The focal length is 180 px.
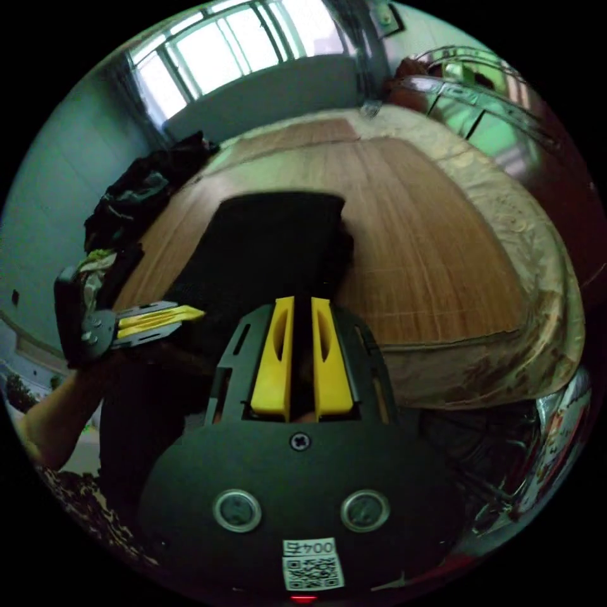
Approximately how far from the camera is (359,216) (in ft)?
0.893

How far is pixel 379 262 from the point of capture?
22.4 centimetres

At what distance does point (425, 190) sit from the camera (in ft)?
0.867

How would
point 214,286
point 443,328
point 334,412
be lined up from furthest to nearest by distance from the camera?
point 214,286 > point 443,328 > point 334,412

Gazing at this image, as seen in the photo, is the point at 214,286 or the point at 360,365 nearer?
the point at 360,365

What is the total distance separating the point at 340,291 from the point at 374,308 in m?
0.047

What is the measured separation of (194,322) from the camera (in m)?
0.200

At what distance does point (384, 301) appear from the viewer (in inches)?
7.83

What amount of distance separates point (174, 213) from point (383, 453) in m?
0.826

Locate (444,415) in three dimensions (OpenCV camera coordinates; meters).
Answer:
(0.442, 0.332, 0.374)

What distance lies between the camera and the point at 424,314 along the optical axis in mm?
177

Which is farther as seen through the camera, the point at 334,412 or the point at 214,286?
the point at 214,286

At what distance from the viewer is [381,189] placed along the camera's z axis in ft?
0.966

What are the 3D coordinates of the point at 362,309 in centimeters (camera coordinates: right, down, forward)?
(7.3, 0.2, 20.2)

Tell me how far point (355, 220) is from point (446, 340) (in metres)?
0.226

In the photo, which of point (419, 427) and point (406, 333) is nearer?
point (406, 333)

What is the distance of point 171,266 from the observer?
361 millimetres

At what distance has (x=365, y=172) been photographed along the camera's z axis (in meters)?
0.336

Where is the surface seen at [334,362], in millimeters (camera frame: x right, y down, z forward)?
(15, 24, 75)

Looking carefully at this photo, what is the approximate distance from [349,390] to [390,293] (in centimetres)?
17.0

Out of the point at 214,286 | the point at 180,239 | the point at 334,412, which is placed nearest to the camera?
the point at 334,412

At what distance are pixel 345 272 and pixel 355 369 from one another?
17.8 centimetres

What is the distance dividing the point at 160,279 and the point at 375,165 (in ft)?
2.017
